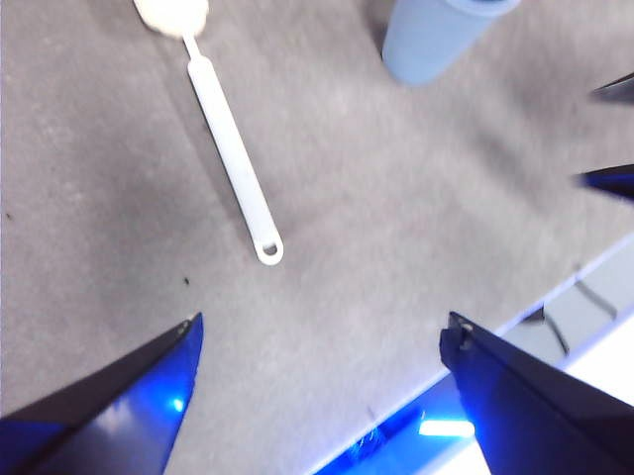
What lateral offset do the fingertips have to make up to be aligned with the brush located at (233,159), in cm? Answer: left: 7 centimeters
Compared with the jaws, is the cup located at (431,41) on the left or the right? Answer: right
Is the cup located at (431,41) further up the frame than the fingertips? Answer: yes
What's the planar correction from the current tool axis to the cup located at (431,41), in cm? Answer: right: 8 centimeters, up: 9 centimeters
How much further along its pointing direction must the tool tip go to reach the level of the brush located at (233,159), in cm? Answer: roughly 21 centimeters
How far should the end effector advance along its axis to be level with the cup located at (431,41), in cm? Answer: roughly 26 centimeters
